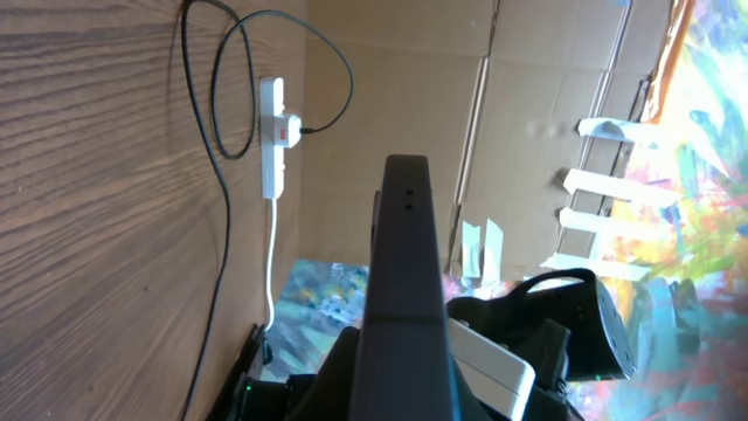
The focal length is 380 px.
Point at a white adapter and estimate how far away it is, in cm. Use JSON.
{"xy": [278, 124], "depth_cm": 61.4}
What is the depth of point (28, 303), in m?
0.22
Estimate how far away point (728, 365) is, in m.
1.23
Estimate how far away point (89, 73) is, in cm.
24.7
